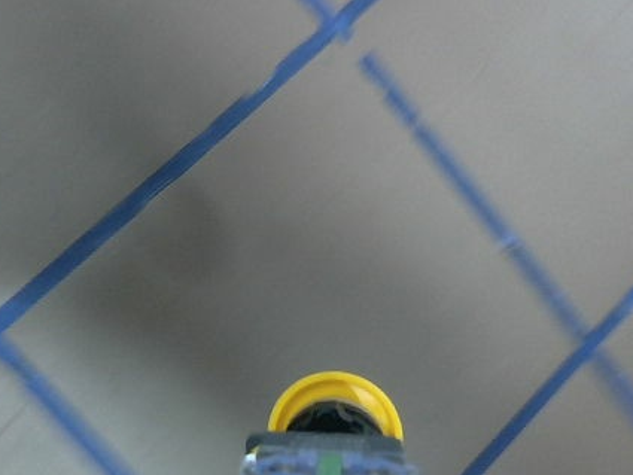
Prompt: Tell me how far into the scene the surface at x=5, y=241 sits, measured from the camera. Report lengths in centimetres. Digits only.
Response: 33.4

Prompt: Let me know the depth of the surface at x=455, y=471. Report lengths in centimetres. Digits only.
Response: 39.4

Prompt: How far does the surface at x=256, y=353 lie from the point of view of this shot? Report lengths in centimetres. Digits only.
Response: 36.7

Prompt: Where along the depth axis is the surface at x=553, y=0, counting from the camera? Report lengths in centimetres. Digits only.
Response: 44.0

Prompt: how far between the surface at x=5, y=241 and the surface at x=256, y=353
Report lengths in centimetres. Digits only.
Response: 14.0

